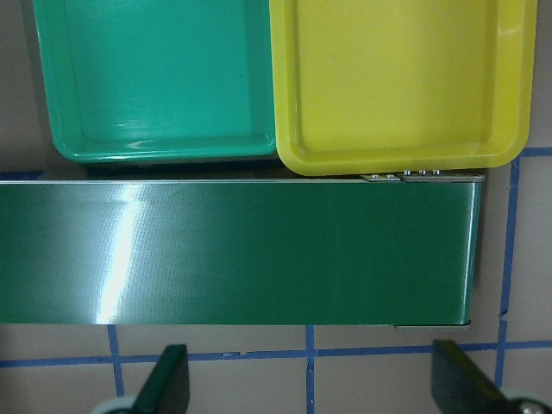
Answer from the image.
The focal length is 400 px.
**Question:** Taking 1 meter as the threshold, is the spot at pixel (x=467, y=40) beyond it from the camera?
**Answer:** no

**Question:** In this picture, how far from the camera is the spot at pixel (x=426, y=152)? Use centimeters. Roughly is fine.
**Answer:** Its depth is about 44 centimeters.

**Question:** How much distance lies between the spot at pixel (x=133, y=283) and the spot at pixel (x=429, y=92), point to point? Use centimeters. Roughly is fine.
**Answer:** My estimate is 38 centimeters.

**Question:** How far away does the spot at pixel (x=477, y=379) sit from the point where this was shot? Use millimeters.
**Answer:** I'd estimate 115 millimeters.

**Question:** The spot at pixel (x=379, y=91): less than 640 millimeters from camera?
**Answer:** yes

